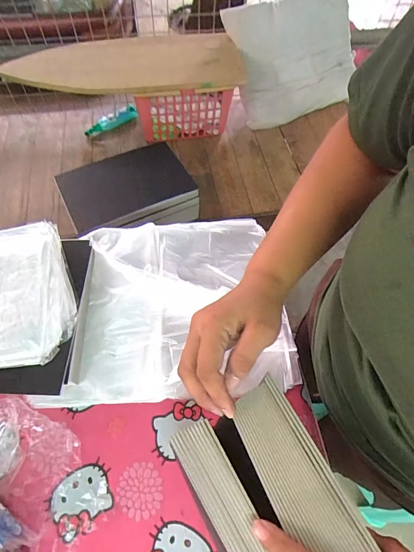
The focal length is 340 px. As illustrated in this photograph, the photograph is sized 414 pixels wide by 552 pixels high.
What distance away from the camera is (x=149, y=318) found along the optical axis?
0.56 metres

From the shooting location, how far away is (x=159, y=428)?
0.51m

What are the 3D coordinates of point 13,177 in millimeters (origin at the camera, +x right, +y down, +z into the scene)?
(-660, -336, 1153)

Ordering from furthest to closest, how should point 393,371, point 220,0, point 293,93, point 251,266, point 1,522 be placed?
1. point 293,93
2. point 220,0
3. point 1,522
4. point 251,266
5. point 393,371

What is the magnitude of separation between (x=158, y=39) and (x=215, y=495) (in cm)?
132.3

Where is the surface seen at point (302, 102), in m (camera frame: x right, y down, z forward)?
(0.362, -0.662, 1.283)

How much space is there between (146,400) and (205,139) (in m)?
1.06

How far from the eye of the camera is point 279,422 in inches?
11.13

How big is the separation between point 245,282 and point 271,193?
0.98 metres

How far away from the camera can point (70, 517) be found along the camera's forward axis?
0.45m

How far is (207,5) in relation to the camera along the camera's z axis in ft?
3.71

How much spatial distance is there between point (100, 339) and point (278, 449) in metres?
0.36

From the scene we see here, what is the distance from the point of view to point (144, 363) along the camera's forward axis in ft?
1.77

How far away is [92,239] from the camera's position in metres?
0.63

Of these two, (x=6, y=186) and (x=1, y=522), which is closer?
(x=1, y=522)

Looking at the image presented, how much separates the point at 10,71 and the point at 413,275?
1.28 m

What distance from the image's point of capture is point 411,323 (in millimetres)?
204

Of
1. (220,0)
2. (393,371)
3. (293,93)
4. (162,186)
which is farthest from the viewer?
(293,93)

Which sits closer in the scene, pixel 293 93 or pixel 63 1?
pixel 293 93

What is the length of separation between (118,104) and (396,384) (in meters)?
1.43

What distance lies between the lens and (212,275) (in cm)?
62.7

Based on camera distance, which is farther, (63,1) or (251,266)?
(63,1)

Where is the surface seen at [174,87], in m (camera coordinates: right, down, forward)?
(-0.100, -0.587, 1.049)
